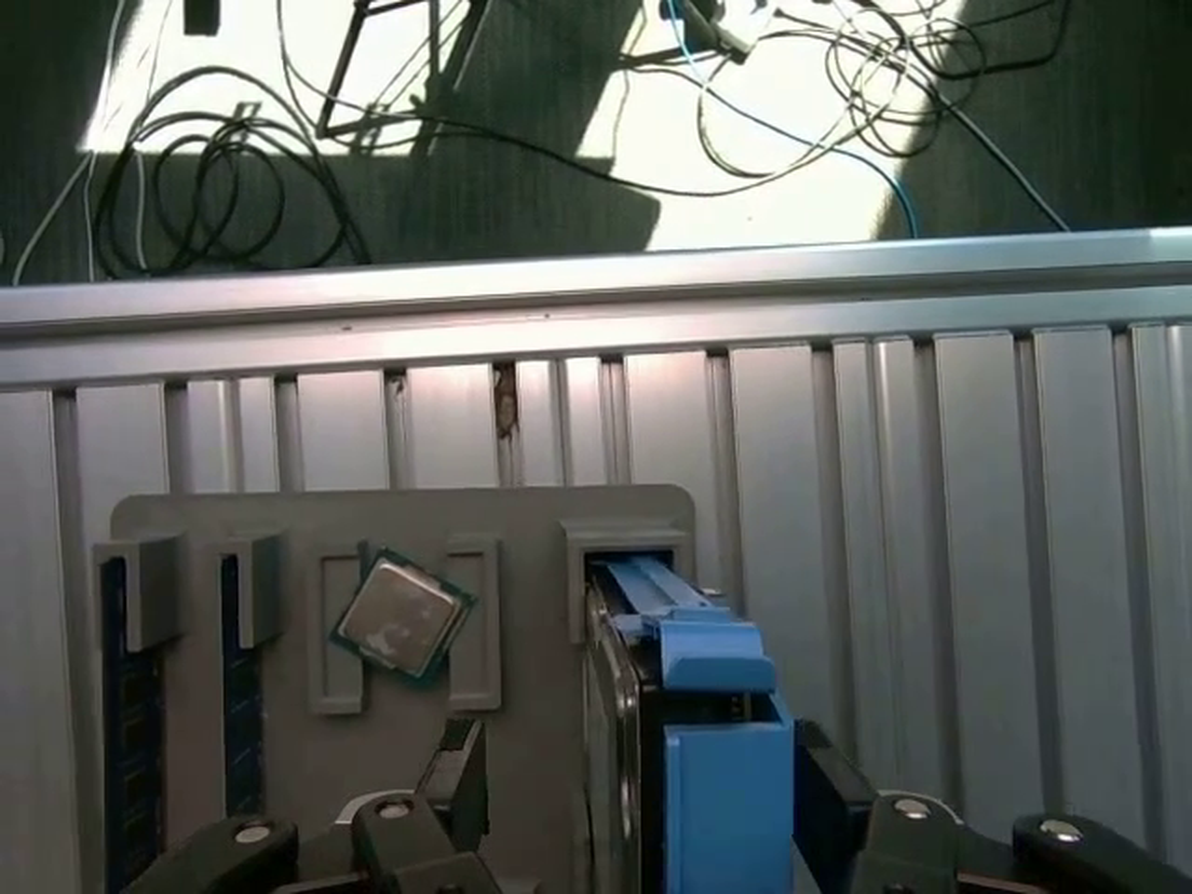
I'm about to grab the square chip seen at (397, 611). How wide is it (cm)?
~3.5 centimetres
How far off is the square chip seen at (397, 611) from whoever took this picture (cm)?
~25.0 centimetres
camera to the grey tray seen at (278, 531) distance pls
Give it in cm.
~25.8 centimetres
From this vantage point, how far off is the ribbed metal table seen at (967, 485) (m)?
~0.282 metres
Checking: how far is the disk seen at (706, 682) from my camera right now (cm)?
~11.7 centimetres
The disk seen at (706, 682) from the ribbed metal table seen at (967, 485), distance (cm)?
~20.8 centimetres
